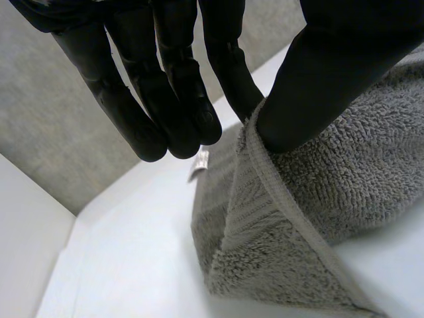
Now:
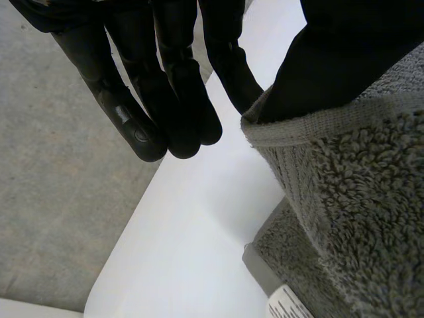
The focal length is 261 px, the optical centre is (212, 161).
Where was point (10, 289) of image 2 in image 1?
[34, 173]
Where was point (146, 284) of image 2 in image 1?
[139, 198]
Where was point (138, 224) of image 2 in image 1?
[146, 164]
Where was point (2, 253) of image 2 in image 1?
[40, 143]
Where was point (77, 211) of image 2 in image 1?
[105, 136]
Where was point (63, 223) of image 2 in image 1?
[91, 141]
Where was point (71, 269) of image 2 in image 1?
[82, 179]
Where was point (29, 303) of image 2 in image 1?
[43, 190]
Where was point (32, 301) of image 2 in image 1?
[44, 190]
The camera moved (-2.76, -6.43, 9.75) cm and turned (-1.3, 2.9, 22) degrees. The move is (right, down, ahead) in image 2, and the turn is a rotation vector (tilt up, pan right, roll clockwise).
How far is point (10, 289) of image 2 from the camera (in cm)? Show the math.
Match in image 1: (34, 173)
Lens distortion: small
Corrected for the turn = (34, 173) rotated by (1.3, -2.9, -22) degrees = (32, 238)
Parallax in y = 238 - 289 = -51 px
Pixels from centre = 238 - 161 = 77 px
Depth = (focal length * move down - pixels from centre * move ahead) / parallax = (261 * (-6.43) - 77 * 9.75) / (-51) = (-1678.23 - 750.75) / (-51) = -2428.98 / (-51) = 47.6 cm
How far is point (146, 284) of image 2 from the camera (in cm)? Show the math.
Match in image 1: (139, 198)
Lens distortion: small
Corrected for the turn = (139, 198) rotated by (1.3, -2.9, -22) degrees = (144, 220)
Parallax in y = 220 - 284 = -64 px
Pixels from centre = 220 - 161 = 59 px
Depth = (focal length * move down - pixels from centre * move ahead) / parallax = (261 * (-6.43) - 59 * 9.75) / (-64) = (-1678.23 - 575.25) / (-64) = -2253.48 / (-64) = 35.2 cm
